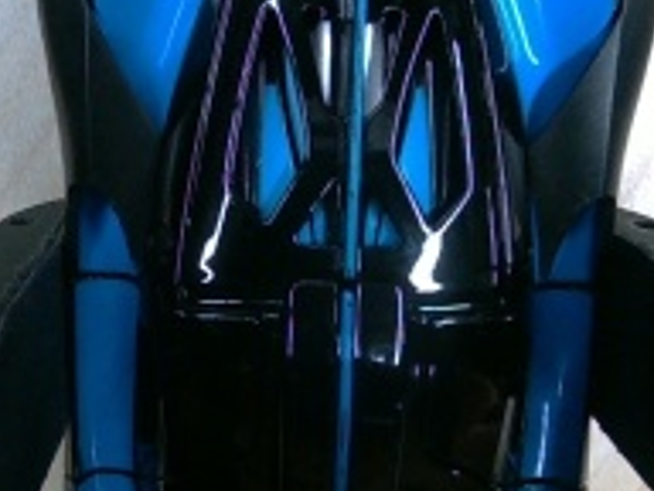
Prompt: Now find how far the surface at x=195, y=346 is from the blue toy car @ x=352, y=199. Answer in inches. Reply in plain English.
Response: It's about 0.8 inches.

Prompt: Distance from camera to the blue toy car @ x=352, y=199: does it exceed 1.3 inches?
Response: Yes.

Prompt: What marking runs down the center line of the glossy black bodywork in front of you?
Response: A thin blue stripe runs lengthwise down the middle.

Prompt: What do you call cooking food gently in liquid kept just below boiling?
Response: Simmering

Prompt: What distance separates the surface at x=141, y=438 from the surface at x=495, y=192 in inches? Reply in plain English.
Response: Just about 1.7 inches.

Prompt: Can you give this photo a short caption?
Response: Close-up of a black and blue model car

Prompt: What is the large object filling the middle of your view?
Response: It looks like a sporty toy or model car seen from above.

